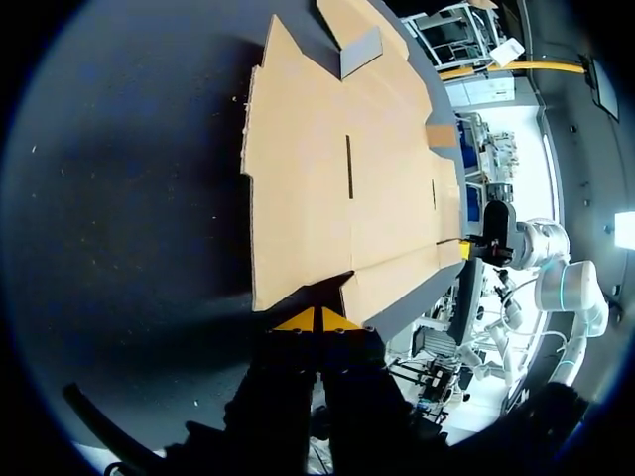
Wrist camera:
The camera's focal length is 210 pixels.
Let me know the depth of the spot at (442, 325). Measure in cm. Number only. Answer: 117.0
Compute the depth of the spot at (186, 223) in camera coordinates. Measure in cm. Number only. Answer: 6.8
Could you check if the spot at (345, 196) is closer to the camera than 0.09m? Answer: nope
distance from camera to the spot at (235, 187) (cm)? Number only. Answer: 8.2
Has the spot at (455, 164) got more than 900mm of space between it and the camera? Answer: nope
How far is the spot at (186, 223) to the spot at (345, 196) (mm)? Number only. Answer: 91
